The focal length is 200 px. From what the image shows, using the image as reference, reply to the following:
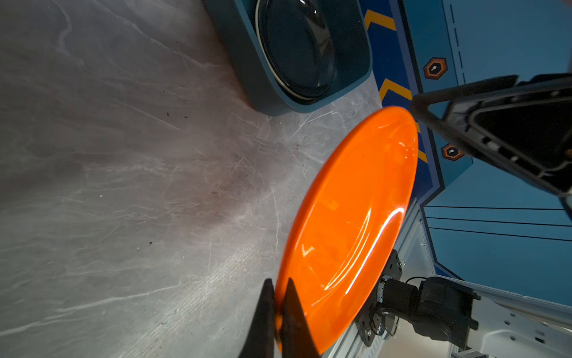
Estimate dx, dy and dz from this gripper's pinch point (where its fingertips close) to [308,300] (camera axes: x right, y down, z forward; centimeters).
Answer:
(2.0, 2.3, 3.2)

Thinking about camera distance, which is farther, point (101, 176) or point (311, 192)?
point (101, 176)

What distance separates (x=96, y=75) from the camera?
172mm

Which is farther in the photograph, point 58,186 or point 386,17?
point 386,17

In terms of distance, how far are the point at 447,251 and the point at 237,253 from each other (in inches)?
27.56

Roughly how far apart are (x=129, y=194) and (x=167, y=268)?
7.5cm

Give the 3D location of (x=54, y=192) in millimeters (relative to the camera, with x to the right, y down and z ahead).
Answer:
(-171, 12, 152)

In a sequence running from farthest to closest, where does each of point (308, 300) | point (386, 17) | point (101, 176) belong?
point (386, 17) → point (101, 176) → point (308, 300)

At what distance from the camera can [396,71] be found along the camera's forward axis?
52.2 centimetres

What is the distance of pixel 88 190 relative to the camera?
0.164 metres

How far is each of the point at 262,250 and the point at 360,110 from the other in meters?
0.359

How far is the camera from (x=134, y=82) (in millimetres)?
189

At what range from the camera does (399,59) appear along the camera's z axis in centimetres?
50.7

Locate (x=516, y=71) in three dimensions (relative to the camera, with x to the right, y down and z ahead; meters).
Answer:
(0.464, -0.190, 0.390)

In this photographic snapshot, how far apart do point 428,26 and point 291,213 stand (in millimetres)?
506

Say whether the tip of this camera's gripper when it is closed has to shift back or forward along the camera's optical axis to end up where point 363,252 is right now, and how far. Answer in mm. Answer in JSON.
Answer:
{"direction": "forward", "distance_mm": 64}

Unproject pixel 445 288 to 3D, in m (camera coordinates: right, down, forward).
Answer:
(0.286, 0.182, 0.343)

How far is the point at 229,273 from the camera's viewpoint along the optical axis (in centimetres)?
23.2

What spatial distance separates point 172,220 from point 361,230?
0.176 meters

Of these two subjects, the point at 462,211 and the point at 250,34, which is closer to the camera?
the point at 250,34

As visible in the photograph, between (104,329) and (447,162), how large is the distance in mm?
704

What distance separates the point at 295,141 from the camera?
31.5 centimetres

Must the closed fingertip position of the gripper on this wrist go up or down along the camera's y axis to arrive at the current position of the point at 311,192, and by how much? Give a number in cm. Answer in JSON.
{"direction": "up", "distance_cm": 4.4}

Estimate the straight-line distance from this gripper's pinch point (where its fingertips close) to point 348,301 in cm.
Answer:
8.7

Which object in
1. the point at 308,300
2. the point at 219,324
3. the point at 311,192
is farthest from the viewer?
the point at 219,324

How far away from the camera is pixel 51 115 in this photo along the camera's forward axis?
15.4cm

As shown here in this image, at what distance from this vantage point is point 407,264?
1.765 feet
